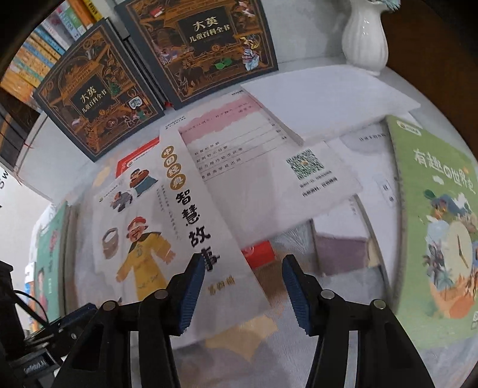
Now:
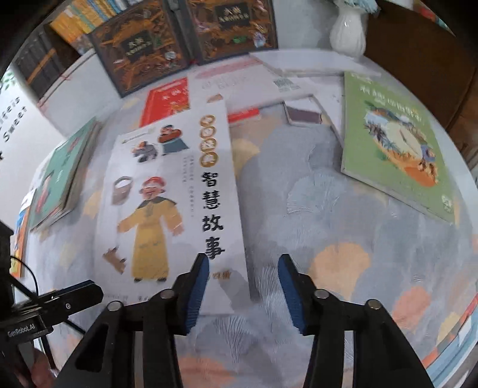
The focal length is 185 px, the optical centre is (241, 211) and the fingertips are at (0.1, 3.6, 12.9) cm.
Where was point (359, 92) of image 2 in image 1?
[416, 166]
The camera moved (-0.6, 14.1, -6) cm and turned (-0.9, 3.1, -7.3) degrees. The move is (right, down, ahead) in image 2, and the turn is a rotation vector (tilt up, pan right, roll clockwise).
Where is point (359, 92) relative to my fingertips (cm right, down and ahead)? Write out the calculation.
Same point in image 1: (416, 166)
Lens distortion: too large to triangulate
Depth by eye ~ 17.2 cm
Right of the camera ~ 16.1 cm
Down from the camera ~ -16.1 cm
From the fingertips = (right, down, depth) - fingertips = (16.1, -16.1, 17.2) - (0.1, 3.6, 12.9) = (16.0, -19.7, 4.3) cm
If I closed now, would that point be between the fingertips? no
